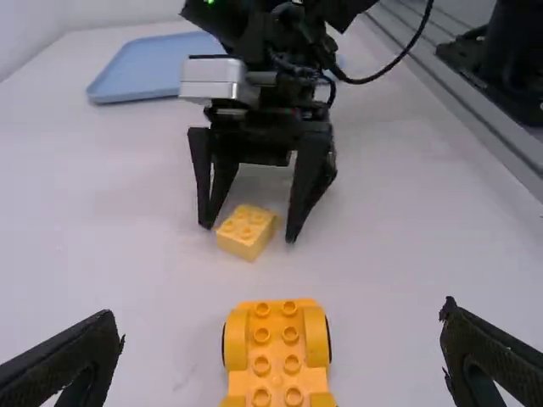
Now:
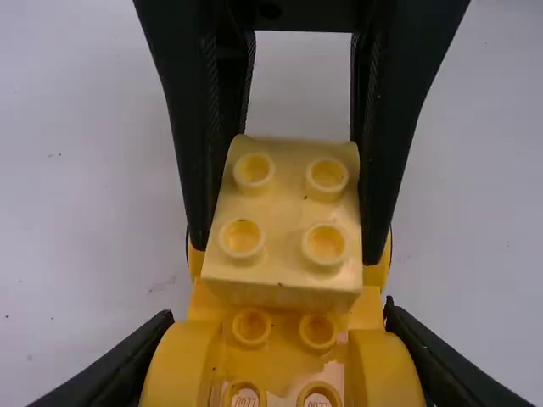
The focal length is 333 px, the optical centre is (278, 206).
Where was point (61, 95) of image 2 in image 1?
[92, 260]
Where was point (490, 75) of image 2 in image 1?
[377, 190]
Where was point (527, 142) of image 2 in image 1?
[399, 241]
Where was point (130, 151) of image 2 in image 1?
[147, 297]
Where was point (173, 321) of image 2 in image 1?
on the gripper
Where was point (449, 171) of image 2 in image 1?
[350, 274]
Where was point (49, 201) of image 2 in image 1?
hidden
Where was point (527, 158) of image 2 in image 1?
[398, 254]
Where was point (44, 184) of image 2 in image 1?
hidden
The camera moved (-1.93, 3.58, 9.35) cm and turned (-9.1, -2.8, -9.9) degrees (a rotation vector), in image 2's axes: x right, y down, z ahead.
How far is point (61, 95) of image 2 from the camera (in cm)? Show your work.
Same point in image 1: (92, 260)
Lens distortion: small
Without the rotation = (92, 260) rotated by (9.1, 2.8, 9.9) degrees = (112, 176)
Disparity in y = 176 - 95 = 81 px
Pixels from centre = 176 - 206 = -30 px
Depth = (focal length · move down - pixels from centre · move ahead) / disparity = (333 · 3.58 - (-30) · 9.35) / 81 = (1192.14 - (-280.5)) / 81 = 1472.64 / 81 = 18.2 cm
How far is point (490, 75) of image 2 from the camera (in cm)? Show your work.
Same point in image 1: (377, 190)
Lens distortion: small
Without the rotation = (377, 190) rotated by (9.1, 2.8, 9.9) degrees = (403, 155)
Disparity in x = 403 - 490 = -87 px
Pixels from centre = 403 - 278 = 125 px
Depth = (focal length · move right - pixels from centre · move ahead) / disparity = (333 · (-1.93) - 125 · 9.35) / (-87) = (-642.69 - 1168.75) / (-87) = -1811.44 / (-87) = 20.8 cm
